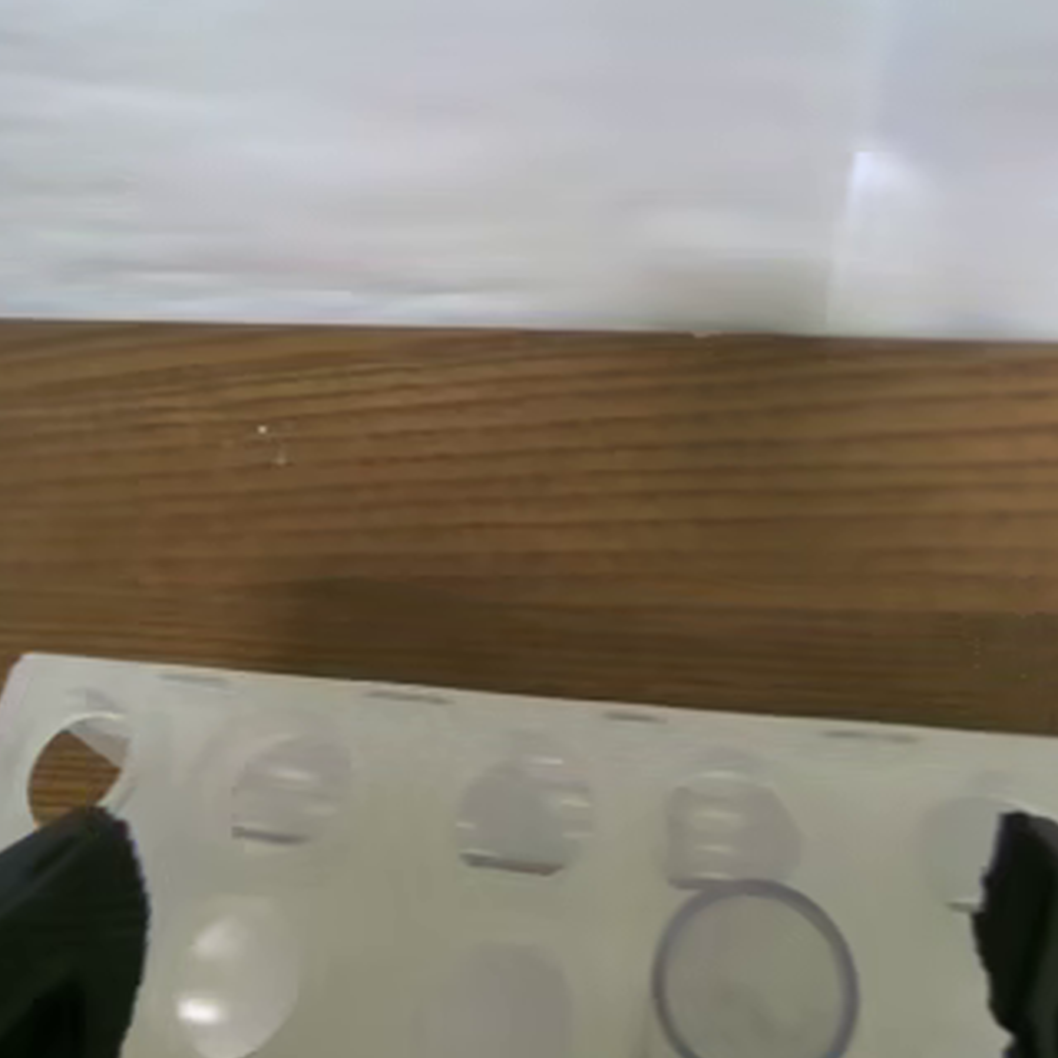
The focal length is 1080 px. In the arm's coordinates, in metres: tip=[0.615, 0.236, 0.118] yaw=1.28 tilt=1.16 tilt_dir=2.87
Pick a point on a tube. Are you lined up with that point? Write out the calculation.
Tube: at (755, 986)
Going straight down, the gripper lands at: (604, 957)
Gap right in the picture ≈ 0.019 m
Gap up in the picture ≈ -0.003 m
Picture right, in the arm's axes = (cos(yaw), sin(yaw)) = (cos(1.28), sin(1.28)) = (0.287, 0.958)
Picture up, in the arm's axes = (-sin(yaw), cos(yaw)) = (-0.958, 0.287)
Move = gap right · picture right + gap up · picture up = 0.019 · (0.287, 0.958) + (-0.003) · (-0.958, 0.287) = (0.008, 0.017) m
Target = tip + move = (0.615, 0.236) + (0.008, 0.017) = (0.623, 0.253) m
Length of the move = √(0.008² + 0.017²) = 0.019 m
Lined up (within 0.02 m)? 0.019 < 0.02, so yes
